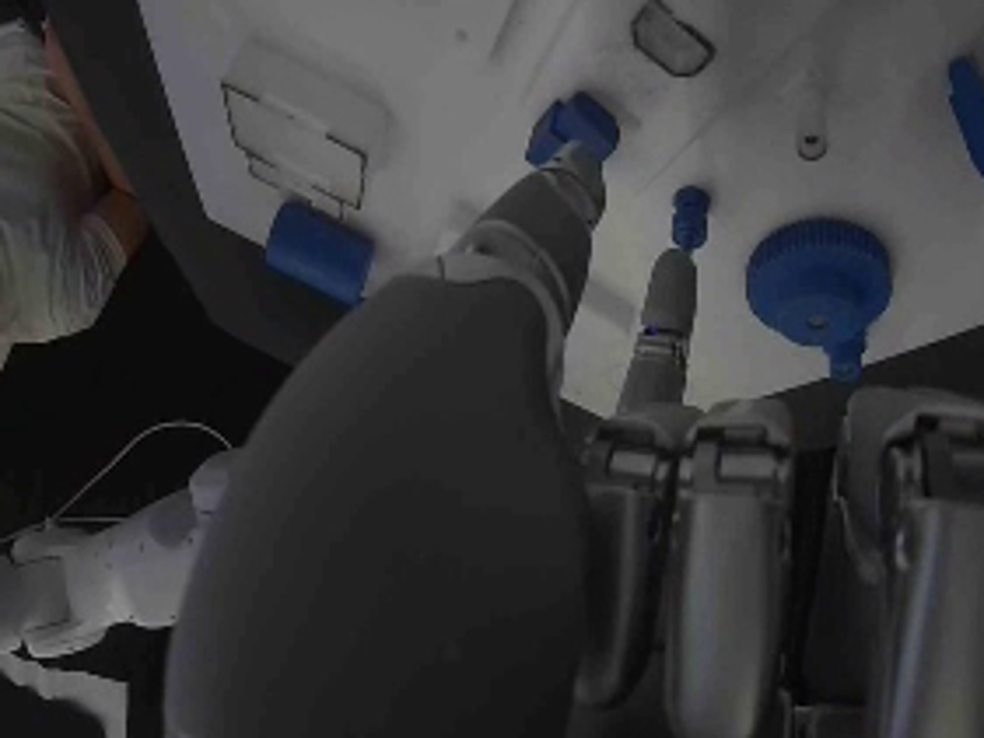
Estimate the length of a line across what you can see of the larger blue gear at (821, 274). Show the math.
True size ≈ 4.6 cm
Edges: (794, 342), (843, 222)
Apparent size = √((843 - 794)² + (342 - 222)²) = 130 px
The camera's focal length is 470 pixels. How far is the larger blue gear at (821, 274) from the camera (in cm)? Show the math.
Distance = focal length × true size / apparent size = 470 × 4.6 / 130 = 16.6 cm
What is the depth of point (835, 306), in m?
0.161
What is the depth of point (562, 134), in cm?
14.0
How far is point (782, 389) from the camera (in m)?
0.265
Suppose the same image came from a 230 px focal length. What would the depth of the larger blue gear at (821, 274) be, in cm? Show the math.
Distance = focal length × true size / apparent size = 230 × 4.6 / 130 = 8.1 cm
